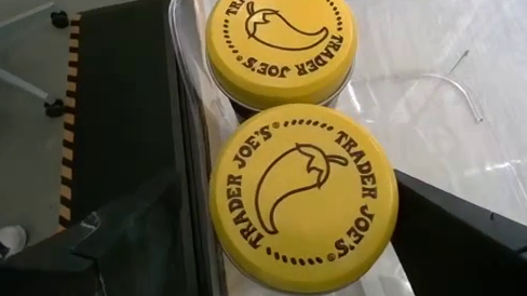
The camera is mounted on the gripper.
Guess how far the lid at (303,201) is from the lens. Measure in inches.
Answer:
3.2 in
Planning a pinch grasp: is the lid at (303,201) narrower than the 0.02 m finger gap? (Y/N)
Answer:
N
